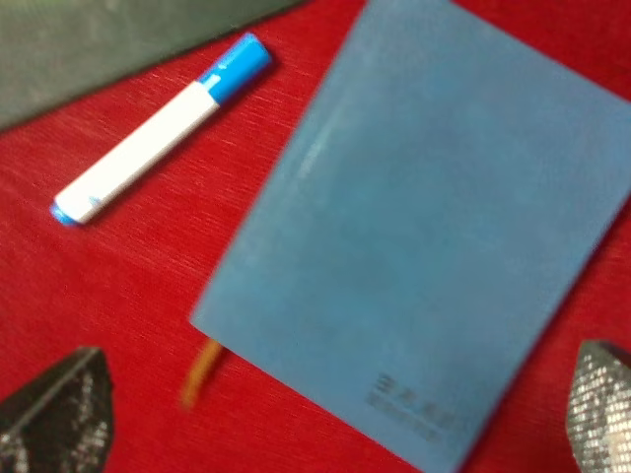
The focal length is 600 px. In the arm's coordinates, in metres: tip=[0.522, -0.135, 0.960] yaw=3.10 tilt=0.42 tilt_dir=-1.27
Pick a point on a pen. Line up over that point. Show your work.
Pen: at (159, 133)
Going straight down, the gripper lands at: (363, 292)
Error right in the image: about -0.108 m
Error up in the image: about 0.083 m
Image right, in the arm's axes = (cos(yaw), sin(yaw)) = (cos(3.10), sin(3.10)) = (-0.999, 0.042)
Image up, in the arm's axes = (-sin(yaw), cos(yaw)) = (-0.042, -0.999)
Move = error right * image right + error up * image up = -0.108 * (-0.999, 0.042) + 0.083 * (-0.042, -0.999) = (0.104, -0.087) m
Goal = tip + move = (0.522, -0.135) + (0.104, -0.087) = (0.626, -0.222) m
Distance to move = sqrt(0.104^2 + (-0.087)^2) = 0.136 m
Already lined up (within 0.02 m)? 0.136 >= 0.02, so no
